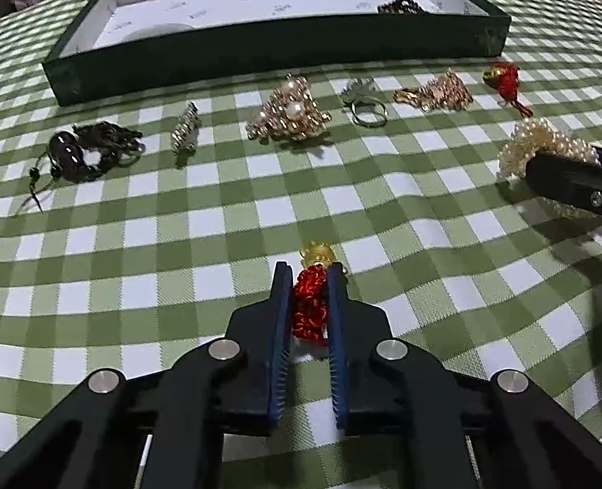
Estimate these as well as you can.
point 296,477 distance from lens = 10 cm
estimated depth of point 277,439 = 11 cm
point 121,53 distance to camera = 19 cm
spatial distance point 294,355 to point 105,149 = 14 cm
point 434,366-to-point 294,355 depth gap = 5 cm
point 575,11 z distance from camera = 37 cm
